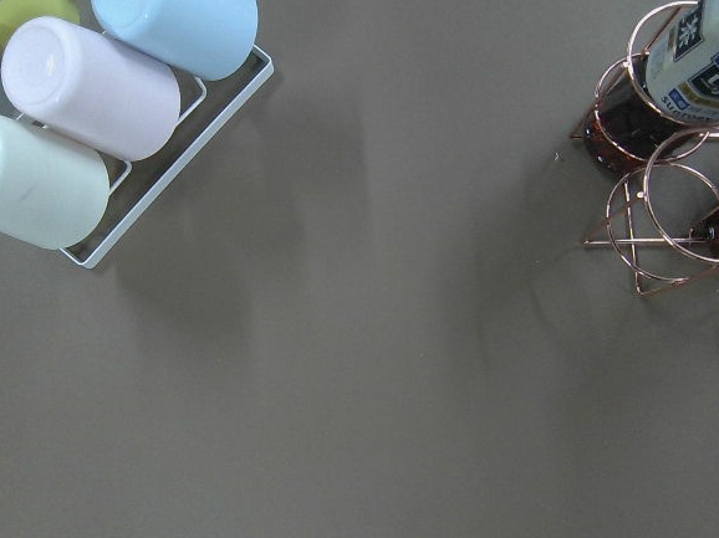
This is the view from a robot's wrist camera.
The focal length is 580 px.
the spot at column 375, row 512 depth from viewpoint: 42.5 cm
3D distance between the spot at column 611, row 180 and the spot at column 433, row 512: 29.9 cm
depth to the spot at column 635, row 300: 45.2 cm
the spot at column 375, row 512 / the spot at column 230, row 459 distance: 11.5 cm
